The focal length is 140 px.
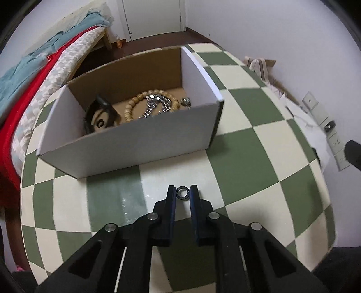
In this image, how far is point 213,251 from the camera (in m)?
0.108

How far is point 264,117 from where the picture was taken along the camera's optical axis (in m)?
0.177

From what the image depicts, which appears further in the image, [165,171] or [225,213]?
[165,171]

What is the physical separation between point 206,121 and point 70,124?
177mm

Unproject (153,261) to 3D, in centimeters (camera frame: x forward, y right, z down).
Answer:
(10.5, -2.8, 10.8)

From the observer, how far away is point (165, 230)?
0.071 metres

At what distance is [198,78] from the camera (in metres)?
0.124

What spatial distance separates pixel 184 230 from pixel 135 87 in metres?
0.198

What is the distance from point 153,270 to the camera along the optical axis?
0.100 metres

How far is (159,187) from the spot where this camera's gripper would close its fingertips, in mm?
24

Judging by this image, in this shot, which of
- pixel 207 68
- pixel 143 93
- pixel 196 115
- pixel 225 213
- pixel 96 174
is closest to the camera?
pixel 196 115

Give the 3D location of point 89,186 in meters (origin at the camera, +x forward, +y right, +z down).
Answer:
(0.139, -0.114, 0.041)

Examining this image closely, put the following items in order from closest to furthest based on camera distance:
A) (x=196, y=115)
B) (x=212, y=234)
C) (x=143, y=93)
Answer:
(x=212, y=234) → (x=196, y=115) → (x=143, y=93)

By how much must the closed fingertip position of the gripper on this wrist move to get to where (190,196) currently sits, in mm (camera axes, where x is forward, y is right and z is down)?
(-20, 8, 1)

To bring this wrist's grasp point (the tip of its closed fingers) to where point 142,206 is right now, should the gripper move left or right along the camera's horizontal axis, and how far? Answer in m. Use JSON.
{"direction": "left", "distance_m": 0.040}

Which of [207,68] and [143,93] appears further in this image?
[207,68]

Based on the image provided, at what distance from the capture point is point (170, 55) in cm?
15.3

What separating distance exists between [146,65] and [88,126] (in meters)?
0.116

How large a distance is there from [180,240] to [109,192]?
0.093m

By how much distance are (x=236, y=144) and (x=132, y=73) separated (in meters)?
0.169

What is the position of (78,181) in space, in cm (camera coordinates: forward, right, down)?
(14.2, -13.6, 3.7)

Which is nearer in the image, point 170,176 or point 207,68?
point 170,176

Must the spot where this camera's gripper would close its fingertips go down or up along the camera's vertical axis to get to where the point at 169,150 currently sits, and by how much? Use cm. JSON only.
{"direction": "up", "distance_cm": 3.8}

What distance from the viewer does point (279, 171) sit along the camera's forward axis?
0.140 meters

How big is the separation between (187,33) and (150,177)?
7.441ft

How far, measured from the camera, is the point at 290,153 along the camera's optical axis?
15.0 cm

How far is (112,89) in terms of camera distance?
172 mm
